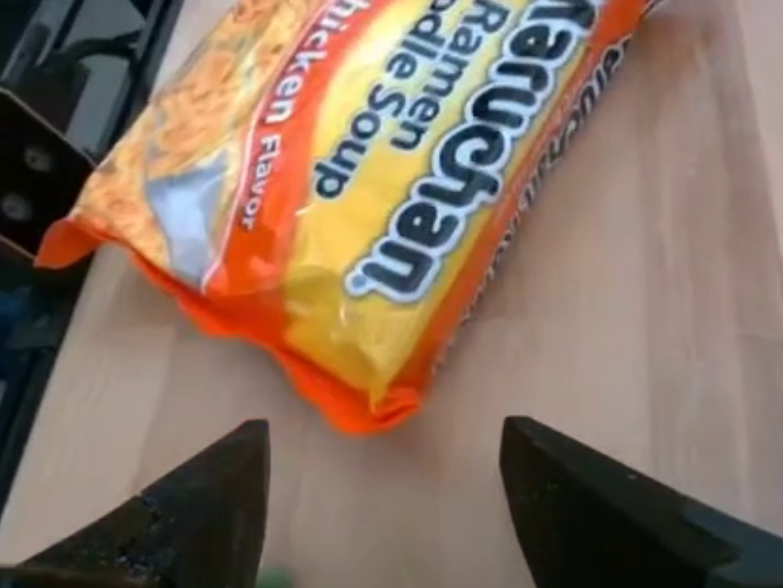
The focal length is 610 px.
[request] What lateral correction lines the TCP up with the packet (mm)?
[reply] 13 to the left
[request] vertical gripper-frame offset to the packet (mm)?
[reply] 40 up
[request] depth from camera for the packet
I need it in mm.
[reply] 127
